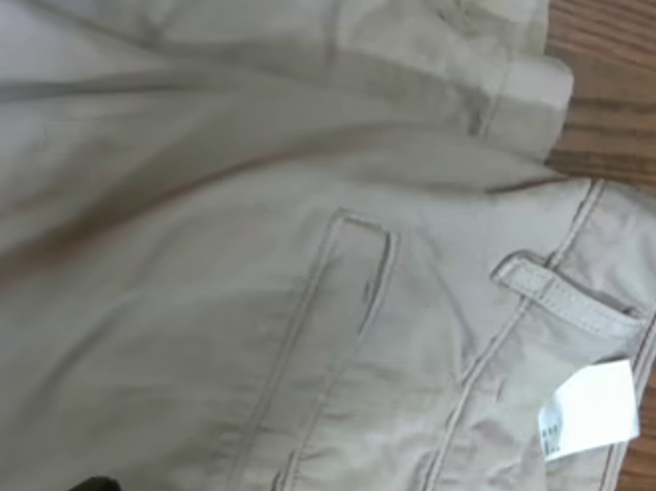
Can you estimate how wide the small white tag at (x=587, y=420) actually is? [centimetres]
approximately 4.2 centimetres

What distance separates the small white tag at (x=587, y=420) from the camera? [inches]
approximately 10.5 inches

